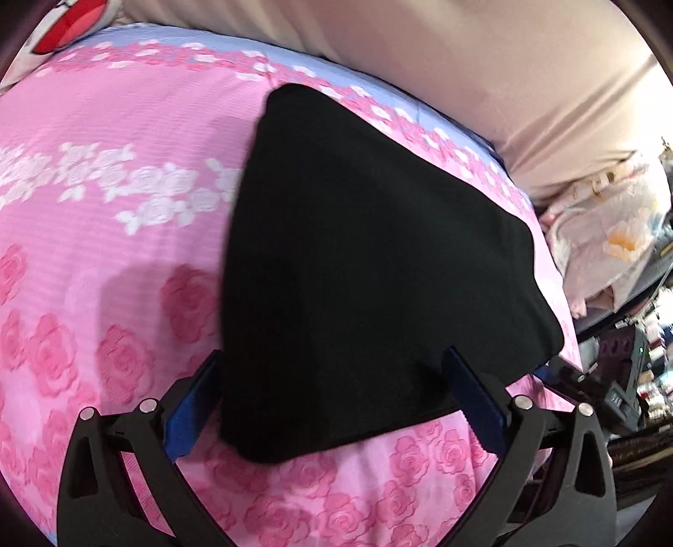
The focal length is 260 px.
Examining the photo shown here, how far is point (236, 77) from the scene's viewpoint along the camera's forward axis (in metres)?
0.233

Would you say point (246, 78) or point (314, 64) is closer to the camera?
point (246, 78)

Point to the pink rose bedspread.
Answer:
(105, 219)

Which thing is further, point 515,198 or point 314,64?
point 515,198

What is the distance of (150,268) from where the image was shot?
0.367 feet

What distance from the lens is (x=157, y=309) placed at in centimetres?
10.5

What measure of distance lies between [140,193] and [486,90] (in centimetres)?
56.9

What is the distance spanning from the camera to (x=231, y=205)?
6.05 inches

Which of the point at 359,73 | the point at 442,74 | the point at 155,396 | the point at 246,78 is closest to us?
the point at 155,396

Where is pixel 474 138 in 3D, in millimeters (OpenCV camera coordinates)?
(359, -353, 528)

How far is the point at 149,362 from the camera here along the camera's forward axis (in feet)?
0.305

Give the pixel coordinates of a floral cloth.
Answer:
[606, 244]

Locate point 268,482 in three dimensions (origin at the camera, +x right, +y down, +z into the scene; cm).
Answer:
(-3.2, 10.1, 9.2)

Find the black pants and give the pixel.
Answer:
(370, 269)

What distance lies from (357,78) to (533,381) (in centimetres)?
56.7

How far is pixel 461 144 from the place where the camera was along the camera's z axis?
18.68 inches

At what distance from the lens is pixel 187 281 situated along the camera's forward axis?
0.394 feet

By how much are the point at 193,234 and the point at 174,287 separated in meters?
0.035

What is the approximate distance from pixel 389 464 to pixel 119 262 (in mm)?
190

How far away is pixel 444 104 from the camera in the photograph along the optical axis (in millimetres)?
429
